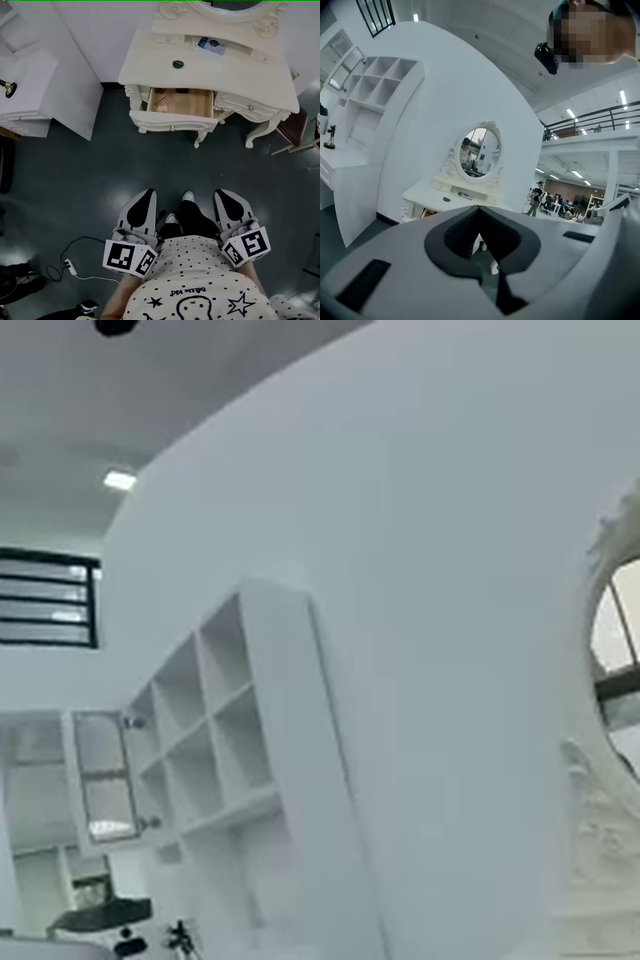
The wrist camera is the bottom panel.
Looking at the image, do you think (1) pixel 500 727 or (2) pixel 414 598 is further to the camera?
(2) pixel 414 598

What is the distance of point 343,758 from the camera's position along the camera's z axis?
4.537 feet

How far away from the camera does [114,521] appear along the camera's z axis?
3.524m

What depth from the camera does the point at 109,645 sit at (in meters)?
3.329

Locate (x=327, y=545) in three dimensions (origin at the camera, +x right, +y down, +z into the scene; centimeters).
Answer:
(2.1, -30.1, 158.7)

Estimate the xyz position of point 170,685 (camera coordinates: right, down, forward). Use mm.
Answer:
(-596, 155, 1895)

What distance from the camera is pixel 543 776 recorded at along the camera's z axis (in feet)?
2.959

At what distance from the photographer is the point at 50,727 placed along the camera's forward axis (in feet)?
9.969

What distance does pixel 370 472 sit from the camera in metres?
1.489

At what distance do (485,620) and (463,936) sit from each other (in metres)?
0.801

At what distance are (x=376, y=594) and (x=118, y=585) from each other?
96.55 inches

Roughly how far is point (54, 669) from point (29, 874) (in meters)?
1.363

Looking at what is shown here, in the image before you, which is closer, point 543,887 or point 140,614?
point 543,887

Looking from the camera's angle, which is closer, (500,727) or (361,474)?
(500,727)

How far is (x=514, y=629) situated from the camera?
3.371ft

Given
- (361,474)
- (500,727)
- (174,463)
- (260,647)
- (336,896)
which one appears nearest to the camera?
(500,727)

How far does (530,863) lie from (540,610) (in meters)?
0.568

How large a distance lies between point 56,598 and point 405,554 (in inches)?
129.39

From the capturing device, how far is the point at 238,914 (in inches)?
62.44

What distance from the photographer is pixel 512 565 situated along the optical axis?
3.487 ft

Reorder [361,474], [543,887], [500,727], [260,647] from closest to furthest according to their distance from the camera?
[543,887]
[500,727]
[260,647]
[361,474]

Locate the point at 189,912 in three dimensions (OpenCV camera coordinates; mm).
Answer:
(-541, 984, 1554)

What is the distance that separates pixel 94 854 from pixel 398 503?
165.6cm
